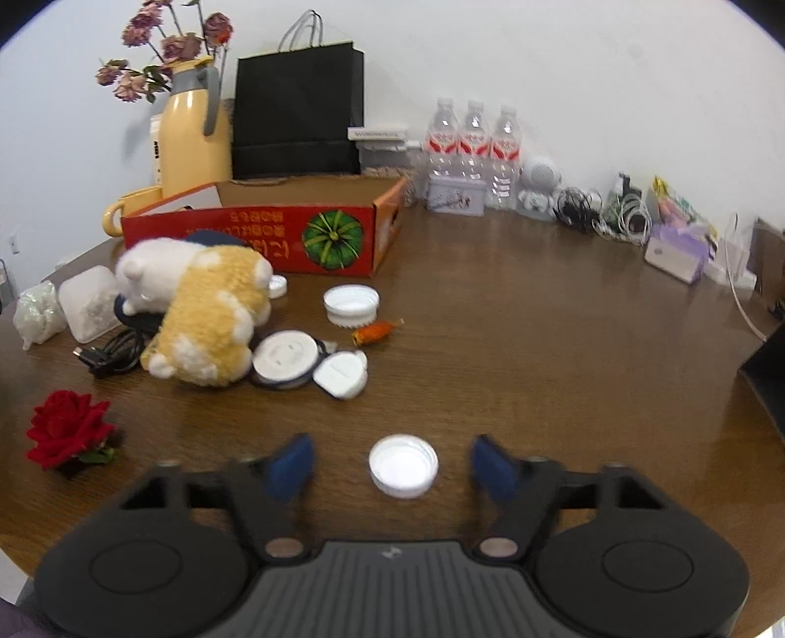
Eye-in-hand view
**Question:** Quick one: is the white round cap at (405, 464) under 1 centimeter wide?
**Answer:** nope

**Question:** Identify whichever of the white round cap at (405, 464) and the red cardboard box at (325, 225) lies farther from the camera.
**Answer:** the red cardboard box

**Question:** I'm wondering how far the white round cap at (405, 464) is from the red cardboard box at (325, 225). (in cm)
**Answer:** 24.0 centimeters

